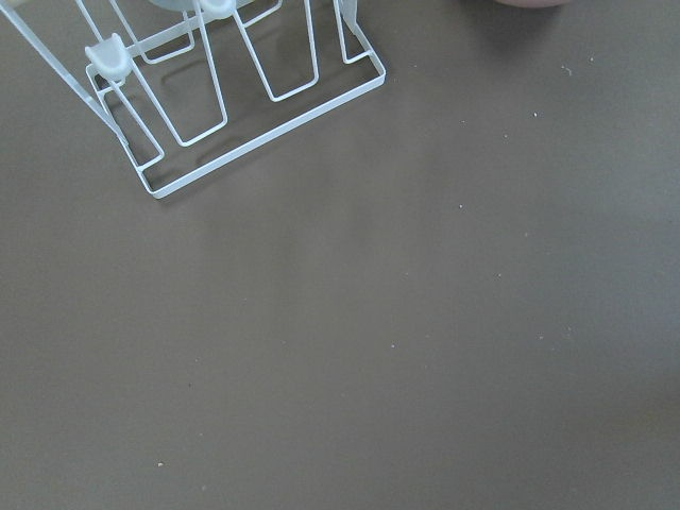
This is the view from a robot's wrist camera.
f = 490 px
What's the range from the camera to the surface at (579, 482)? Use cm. 38.4 centimetres or so.
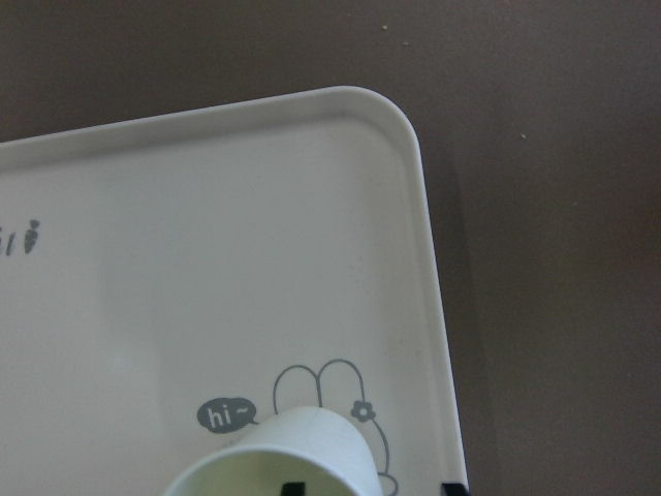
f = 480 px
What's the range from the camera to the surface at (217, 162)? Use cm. 23.2 centimetres or so.
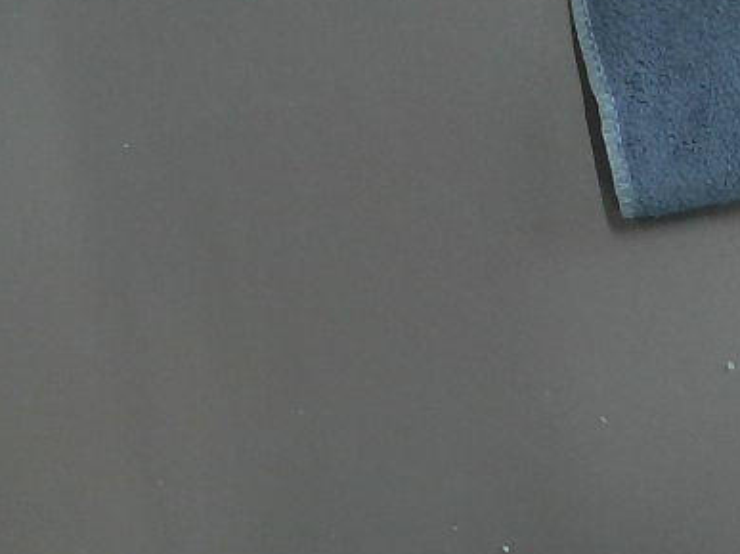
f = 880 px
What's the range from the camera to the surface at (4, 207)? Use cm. 35.7 centimetres or so.
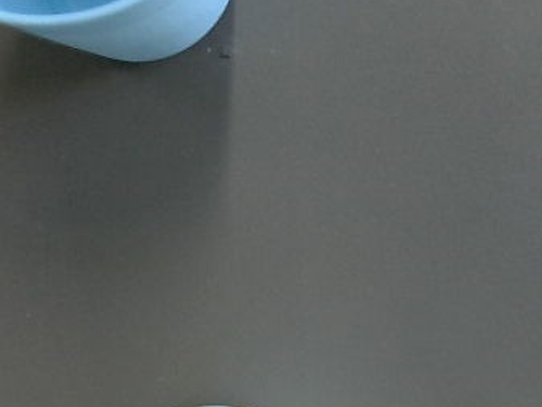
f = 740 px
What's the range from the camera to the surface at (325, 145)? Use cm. 21.8 centimetres or so.
